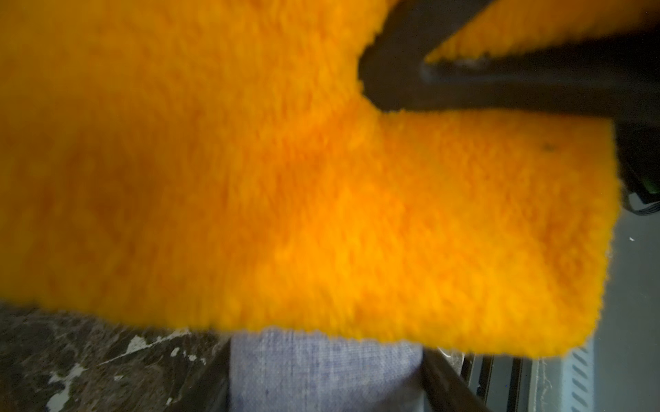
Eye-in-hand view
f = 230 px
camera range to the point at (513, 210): 4.9 centimeters
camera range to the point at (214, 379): 6.7 centimeters
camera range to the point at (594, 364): 22.1 centimeters
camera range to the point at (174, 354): 13.5 centimeters
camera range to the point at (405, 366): 6.7 centimeters
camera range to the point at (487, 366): 18.9 centimeters
